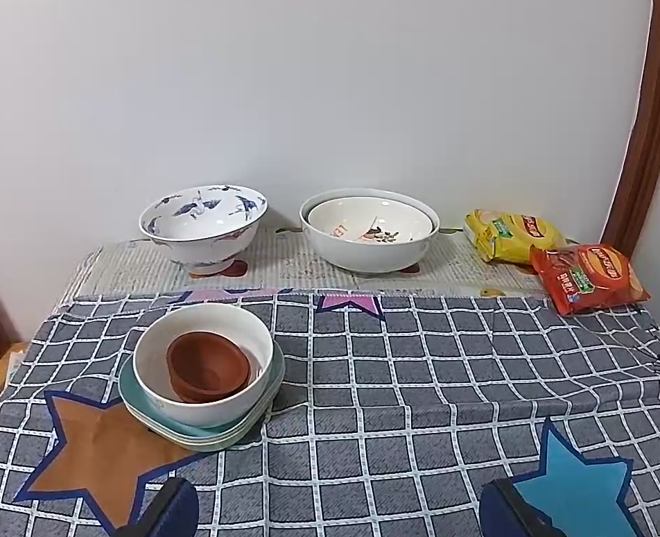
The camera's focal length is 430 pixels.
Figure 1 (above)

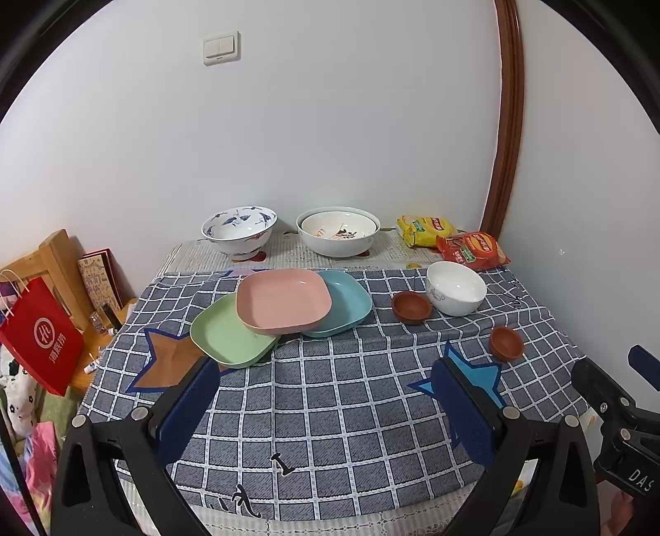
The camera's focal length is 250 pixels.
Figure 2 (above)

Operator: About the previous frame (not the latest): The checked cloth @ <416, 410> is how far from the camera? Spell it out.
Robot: Thirty-six centimetres.
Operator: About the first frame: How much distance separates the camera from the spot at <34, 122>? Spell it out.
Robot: Fifty-six centimetres.
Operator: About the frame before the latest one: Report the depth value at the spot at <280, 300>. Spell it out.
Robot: Fifty centimetres.
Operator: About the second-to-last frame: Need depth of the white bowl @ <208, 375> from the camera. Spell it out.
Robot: Thirty-six centimetres.
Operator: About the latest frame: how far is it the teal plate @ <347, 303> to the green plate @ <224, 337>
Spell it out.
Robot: Twenty-two centimetres.
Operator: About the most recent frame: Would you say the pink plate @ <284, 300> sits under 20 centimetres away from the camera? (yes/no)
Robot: No.
